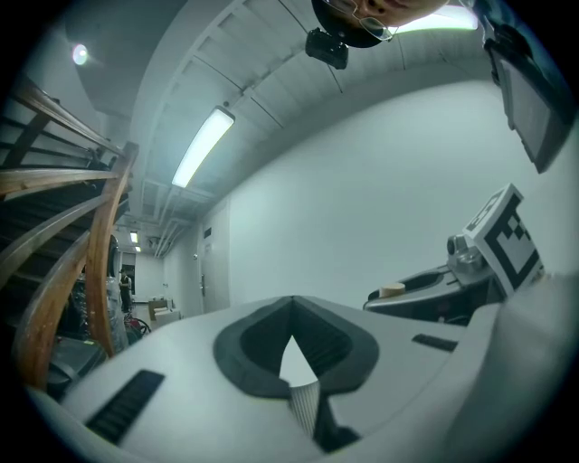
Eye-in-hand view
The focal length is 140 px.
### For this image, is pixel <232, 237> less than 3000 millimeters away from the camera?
Yes

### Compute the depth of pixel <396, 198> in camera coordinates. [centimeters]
Maybe 59.1 centimeters.

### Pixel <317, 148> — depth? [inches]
Looks like 36.5 inches.

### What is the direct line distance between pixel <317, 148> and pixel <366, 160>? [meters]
My estimate is 0.393 meters.

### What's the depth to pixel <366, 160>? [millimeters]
705 millimeters.

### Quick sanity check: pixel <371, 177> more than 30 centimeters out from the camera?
Yes

